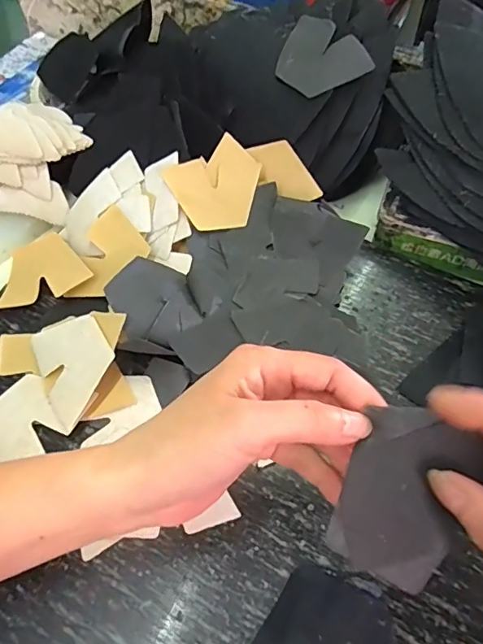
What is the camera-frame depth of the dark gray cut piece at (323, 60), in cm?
40.1
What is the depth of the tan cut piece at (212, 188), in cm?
41.0
